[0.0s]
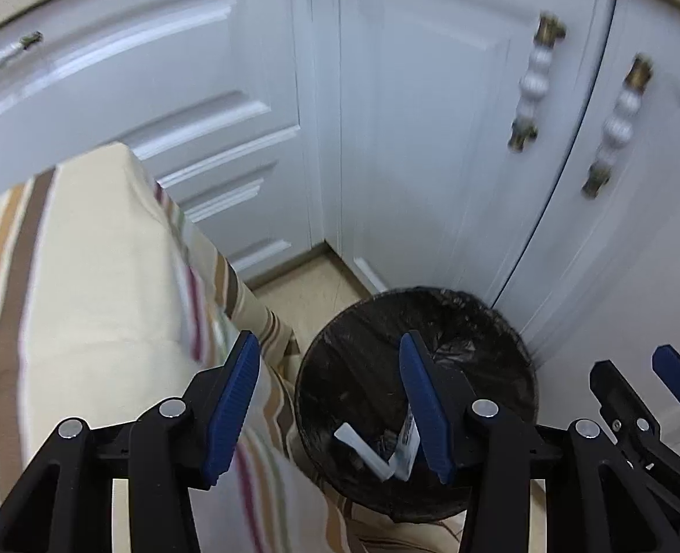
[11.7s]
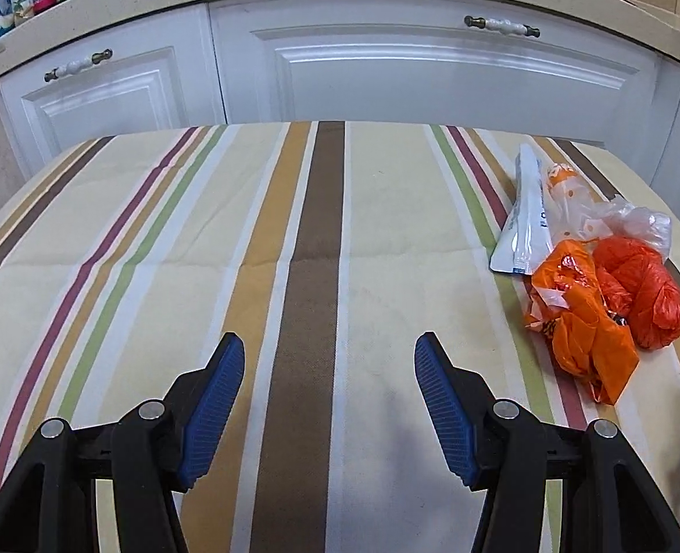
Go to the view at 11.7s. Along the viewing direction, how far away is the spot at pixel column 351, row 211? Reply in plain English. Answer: That's 0.259 meters.
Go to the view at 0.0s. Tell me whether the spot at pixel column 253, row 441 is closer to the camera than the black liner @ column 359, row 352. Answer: yes
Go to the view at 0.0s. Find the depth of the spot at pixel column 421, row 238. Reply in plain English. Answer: Somewhere near 0.490 meters.
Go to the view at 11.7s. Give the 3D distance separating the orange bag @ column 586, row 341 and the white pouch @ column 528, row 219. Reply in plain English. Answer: My estimate is 0.101 meters.
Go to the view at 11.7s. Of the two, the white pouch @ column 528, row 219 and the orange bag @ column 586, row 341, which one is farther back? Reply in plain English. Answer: Farther: the white pouch
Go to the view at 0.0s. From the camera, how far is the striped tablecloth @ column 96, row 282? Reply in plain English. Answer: Depth: 0.164 meters.
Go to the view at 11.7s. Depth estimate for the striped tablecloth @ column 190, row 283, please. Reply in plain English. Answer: About 0.210 meters.
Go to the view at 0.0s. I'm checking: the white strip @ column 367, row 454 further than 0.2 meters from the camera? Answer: yes
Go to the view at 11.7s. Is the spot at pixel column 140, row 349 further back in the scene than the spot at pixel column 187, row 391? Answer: yes
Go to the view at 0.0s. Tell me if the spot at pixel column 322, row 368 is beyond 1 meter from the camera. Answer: no
